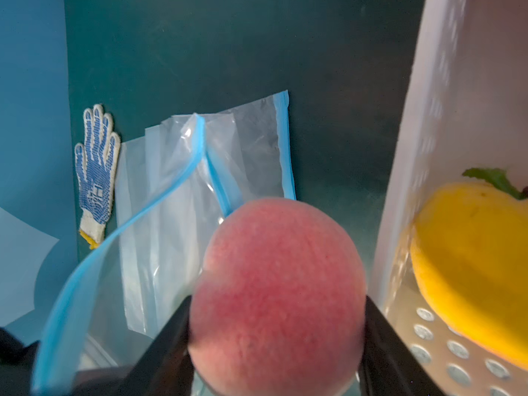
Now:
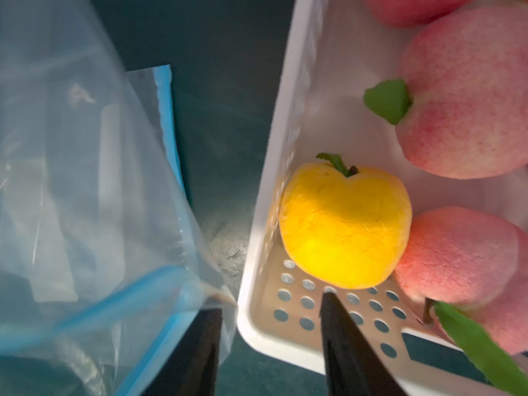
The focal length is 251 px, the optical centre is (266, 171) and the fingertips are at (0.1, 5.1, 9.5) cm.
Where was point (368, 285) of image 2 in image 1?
out of view
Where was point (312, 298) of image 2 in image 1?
[465, 370]
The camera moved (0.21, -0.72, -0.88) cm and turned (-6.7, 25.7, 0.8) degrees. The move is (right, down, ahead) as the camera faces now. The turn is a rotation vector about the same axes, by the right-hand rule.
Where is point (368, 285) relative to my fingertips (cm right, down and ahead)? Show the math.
Match in image 1: out of view, so can't triangulate
Depth by eye ≈ 13.6 cm
Right of the camera ≈ 5.5 cm
Down from the camera ≈ 5.8 cm
From the fingertips = (right, down, depth) - fingertips = (5.5, 5.8, 13.6) - (0.1, 5.1, 9.5) = (5.4, 0.7, 4.1) cm
Would the fingertips close on that exact spot? no
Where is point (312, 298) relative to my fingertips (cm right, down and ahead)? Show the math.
Match in image 1: (465, 370)
Lens distortion: small
With the camera's turn undone = (465, 370) rotated by (6.7, -25.7, -0.8) degrees = (317, 293)
Disparity in x = 317 - 312 = 5 px, too small to triangulate
Depth by eye ≈ 15.9 cm
Right of the camera ≈ 2.9 cm
Down from the camera ≈ 7.5 cm
From the fingertips = (right, down, depth) - fingertips = (2.9, 7.5, 15.9) - (0.1, 5.1, 9.5) = (2.8, 2.4, 6.4) cm
Would the fingertips close on that exact spot? no
